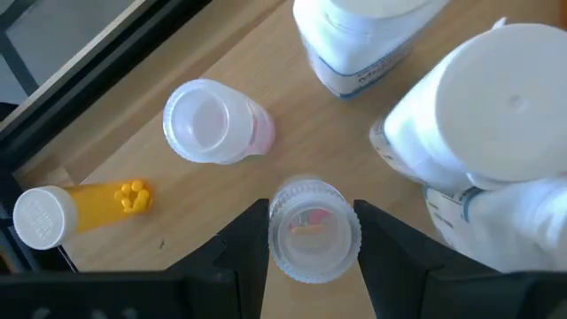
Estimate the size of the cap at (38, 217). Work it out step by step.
Physical size ≈ 2.7 cm
Edge pixels: (13, 217), (77, 217)
Size in pixels = 77 − 13 = 64 px
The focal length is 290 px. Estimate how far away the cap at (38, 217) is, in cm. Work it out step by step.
Distance from the camera = focal length × physical size / size in pixels = 290 × 2.7 / 64 = 12.2 cm
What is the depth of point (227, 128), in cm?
10.8
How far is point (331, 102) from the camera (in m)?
0.16
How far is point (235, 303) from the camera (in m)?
0.06
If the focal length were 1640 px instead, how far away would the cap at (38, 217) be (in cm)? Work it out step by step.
Distance from the camera = focal length × physical size / size in pixels = 1640 × 2.7 / 64 = 69.2 cm
